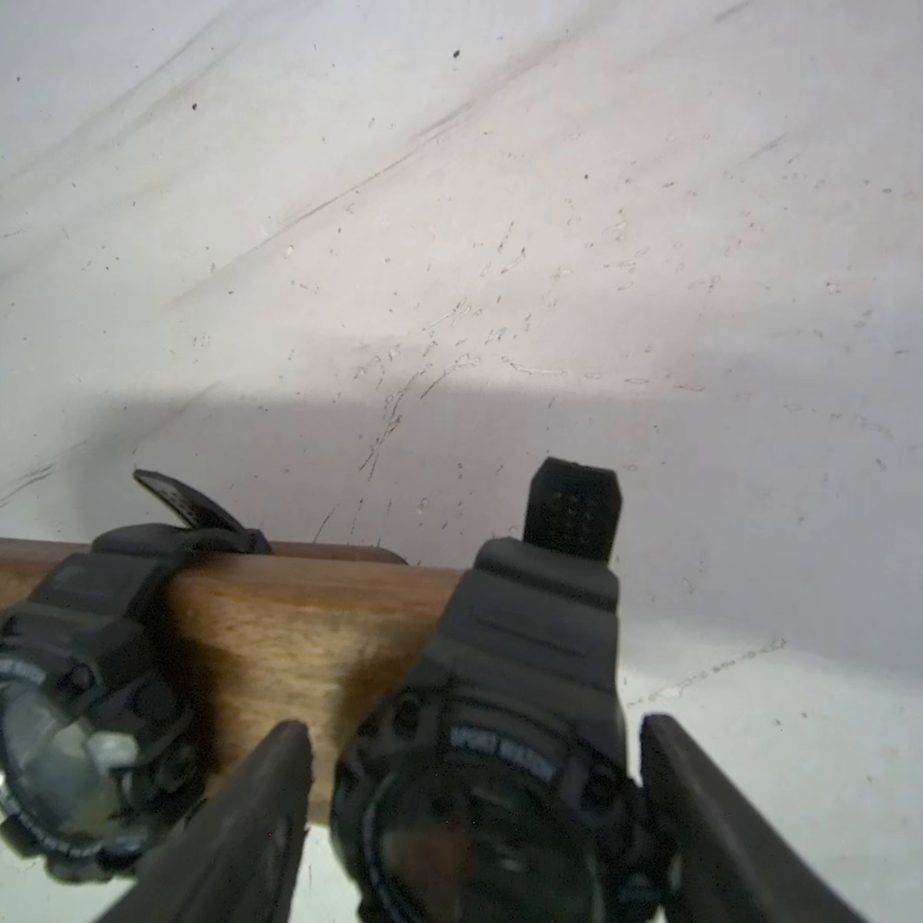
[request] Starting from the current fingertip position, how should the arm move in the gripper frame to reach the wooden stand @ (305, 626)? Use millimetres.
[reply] Left by 32 mm, up by 15 mm and forward by 13 mm.
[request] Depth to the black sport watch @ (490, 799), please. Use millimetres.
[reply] 70 mm.
